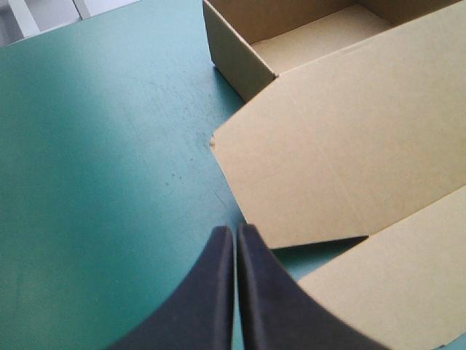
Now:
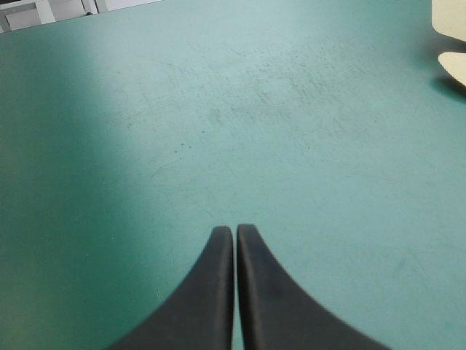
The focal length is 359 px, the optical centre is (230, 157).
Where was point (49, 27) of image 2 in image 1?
[25, 45]
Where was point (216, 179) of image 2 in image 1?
[208, 211]
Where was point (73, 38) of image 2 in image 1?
[51, 57]
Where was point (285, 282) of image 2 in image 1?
on the gripper
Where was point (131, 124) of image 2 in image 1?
[121, 156]
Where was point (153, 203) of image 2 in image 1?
[152, 241]
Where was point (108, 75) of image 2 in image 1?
[92, 100]
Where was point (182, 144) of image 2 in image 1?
[172, 175]
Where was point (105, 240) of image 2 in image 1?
[113, 284]
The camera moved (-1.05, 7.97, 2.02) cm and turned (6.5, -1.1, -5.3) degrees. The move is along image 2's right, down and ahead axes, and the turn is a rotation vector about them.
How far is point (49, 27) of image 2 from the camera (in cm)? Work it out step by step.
Same point in image 1: (25, 45)
Lens distortion: small
Without the rotation = (25, 45) rotated by (-6.5, 1.1, 5.3) degrees = (49, 72)
Disparity in y = 72 - 27 = 45 px
Pixels from centre = 72 - 157 = -85 px
Depth = (focal length * move down - pixels from centre * move ahead) / disparity = (359 * 7.97 - (-85) * 2.02) / 45 = (2861.23 - (-171.7)) / 45 = 3032.93 / 45 = 67.4 cm
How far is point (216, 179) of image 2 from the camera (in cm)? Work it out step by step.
Same point in image 1: (208, 211)
Lens distortion: small
Without the rotation = (208, 211) rotated by (-6.5, 1.1, 5.3) degrees = (208, 251)
Disparity in y = 251 - 179 = 72 px
Pixels from centre = 251 - 157 = 94 px
Depth = (focal length * move down - pixels from centre * move ahead) / disparity = (359 * 7.97 - 94 * 2.02) / 72 = (2861.23 - 189.88) / 72 = 2671.35 / 72 = 37.1 cm
